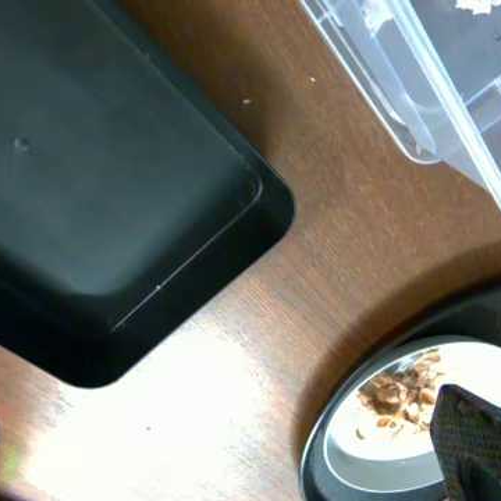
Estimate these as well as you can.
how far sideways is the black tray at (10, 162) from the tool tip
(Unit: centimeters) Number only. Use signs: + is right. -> -12.1
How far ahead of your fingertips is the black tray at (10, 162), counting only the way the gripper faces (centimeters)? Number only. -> 18.8
